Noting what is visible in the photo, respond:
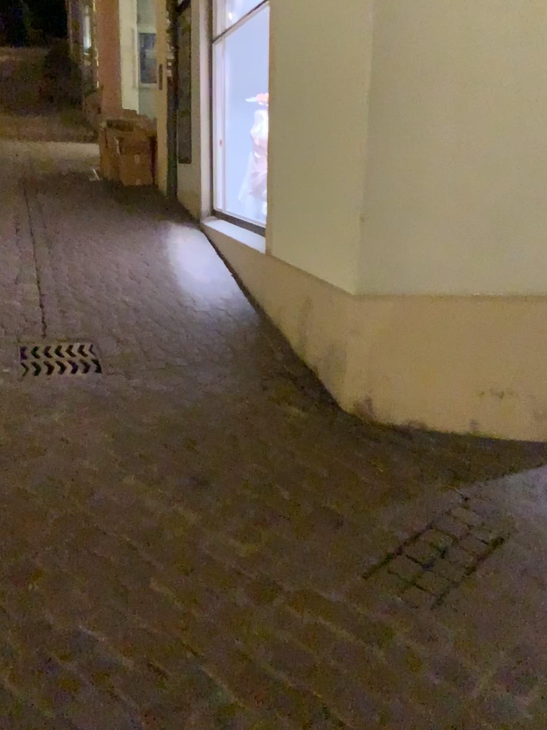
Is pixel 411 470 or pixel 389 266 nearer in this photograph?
pixel 411 470

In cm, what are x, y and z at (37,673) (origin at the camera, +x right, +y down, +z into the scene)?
(-53, 69, 172)

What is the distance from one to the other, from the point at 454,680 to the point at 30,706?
0.96 metres

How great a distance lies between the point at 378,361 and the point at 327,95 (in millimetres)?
1123

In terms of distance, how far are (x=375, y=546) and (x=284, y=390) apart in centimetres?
117

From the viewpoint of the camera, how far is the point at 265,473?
2701 mm

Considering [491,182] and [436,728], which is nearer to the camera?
[436,728]

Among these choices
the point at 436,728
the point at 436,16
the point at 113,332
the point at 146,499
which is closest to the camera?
the point at 436,728

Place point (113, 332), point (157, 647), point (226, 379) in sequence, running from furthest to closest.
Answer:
point (113, 332) > point (226, 379) > point (157, 647)

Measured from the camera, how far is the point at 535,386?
3183 mm

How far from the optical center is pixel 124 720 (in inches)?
63.8

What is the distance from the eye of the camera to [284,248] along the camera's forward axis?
13.5 feet

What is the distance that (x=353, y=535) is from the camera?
7.82 ft

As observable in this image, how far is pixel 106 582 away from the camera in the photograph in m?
2.05

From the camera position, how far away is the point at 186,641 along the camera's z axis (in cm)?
187

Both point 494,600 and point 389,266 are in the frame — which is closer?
point 494,600

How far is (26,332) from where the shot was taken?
13.1 ft

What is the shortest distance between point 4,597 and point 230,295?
2998 mm

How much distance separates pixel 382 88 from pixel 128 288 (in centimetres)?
239

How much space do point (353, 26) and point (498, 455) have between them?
1756 mm

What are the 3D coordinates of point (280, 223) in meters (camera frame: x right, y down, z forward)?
(0.04, -0.76, 4.15)

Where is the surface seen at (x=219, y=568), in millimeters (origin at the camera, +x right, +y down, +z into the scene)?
(-153, 570, 2163)

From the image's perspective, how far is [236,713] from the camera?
1674mm
